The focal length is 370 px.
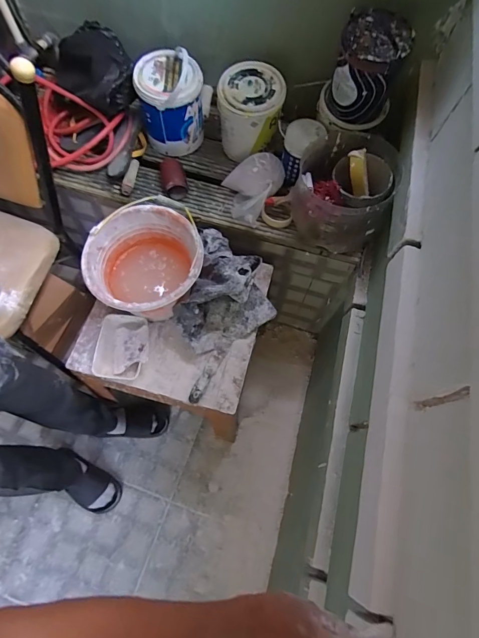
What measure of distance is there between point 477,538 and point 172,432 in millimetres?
1092

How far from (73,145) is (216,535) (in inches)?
49.82

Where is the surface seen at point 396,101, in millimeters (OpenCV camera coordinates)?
(426, -590, 994)

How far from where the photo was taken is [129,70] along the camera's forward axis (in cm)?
95.0

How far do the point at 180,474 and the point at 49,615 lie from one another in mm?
974

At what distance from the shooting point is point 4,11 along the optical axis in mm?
968

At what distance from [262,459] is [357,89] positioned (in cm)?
109.9

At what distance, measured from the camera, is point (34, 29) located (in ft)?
3.553

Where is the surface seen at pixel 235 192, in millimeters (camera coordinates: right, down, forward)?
(-12, -359, 1038)

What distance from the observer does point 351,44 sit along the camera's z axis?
737 mm

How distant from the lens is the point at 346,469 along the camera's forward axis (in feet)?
2.526

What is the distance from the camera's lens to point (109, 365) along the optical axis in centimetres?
91.4

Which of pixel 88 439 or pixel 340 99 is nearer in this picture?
pixel 340 99

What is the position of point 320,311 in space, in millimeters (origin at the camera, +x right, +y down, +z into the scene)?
(281, -27, 1264)

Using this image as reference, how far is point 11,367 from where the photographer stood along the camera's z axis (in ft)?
2.289

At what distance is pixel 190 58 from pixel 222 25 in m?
0.241

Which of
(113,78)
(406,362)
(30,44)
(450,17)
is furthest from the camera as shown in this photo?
(30,44)

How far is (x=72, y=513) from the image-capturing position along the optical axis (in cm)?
117.9

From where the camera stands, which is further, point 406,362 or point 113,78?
point 113,78

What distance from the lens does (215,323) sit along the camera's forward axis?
38.00 inches

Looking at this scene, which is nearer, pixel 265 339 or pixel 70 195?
pixel 70 195

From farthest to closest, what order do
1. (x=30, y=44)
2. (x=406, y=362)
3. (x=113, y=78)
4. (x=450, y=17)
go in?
(x=30, y=44) > (x=113, y=78) > (x=450, y=17) > (x=406, y=362)

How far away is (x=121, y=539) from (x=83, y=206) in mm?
1041
